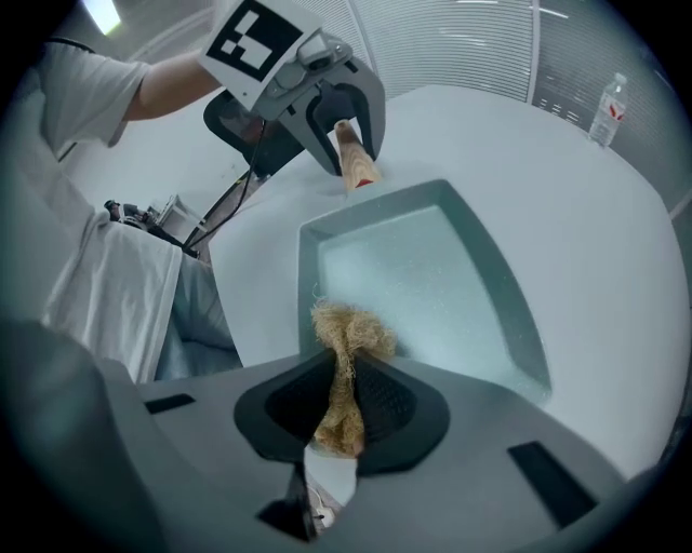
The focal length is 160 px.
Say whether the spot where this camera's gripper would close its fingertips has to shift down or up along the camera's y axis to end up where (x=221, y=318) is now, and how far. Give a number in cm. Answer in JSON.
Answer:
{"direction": "down", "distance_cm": 4.5}

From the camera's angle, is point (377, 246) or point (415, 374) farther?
point (377, 246)

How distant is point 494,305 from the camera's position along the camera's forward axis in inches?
4.00

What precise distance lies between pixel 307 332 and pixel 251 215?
0.270 meters

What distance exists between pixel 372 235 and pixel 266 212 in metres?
0.209

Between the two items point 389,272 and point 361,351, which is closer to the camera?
point 361,351

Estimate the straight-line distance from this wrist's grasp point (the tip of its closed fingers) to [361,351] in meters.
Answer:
0.017

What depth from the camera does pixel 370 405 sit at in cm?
7.7

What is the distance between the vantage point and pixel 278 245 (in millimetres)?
218

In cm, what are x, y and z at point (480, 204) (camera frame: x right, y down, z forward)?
(14.5, -7.4, 14.1)

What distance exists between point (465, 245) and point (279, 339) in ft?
0.665

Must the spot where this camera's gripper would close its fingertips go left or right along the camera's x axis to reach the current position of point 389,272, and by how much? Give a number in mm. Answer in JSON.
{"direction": "right", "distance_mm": 46}

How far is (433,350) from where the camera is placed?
11.1 centimetres

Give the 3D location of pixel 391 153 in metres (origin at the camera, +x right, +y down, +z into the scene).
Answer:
(0.070, -0.185, 0.218)

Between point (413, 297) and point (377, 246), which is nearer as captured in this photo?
point (413, 297)

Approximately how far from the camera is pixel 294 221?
0.227m

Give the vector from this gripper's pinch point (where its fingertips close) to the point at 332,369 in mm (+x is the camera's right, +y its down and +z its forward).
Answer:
(-3, 12, -7)

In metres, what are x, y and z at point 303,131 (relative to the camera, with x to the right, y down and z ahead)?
(-0.047, -0.151, 0.140)

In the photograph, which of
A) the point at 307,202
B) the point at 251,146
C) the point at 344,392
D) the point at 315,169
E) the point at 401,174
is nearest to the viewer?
the point at 344,392

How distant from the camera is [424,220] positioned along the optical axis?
0.155 meters

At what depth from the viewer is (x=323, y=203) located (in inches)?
8.72

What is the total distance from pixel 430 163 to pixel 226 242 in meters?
0.375

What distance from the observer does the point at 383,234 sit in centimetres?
16.4

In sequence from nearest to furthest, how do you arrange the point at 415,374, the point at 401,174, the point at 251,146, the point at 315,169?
the point at 415,374 < the point at 401,174 < the point at 315,169 < the point at 251,146

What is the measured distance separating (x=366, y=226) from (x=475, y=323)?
13.6cm

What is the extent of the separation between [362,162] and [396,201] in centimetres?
6.2

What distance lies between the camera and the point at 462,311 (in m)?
0.114
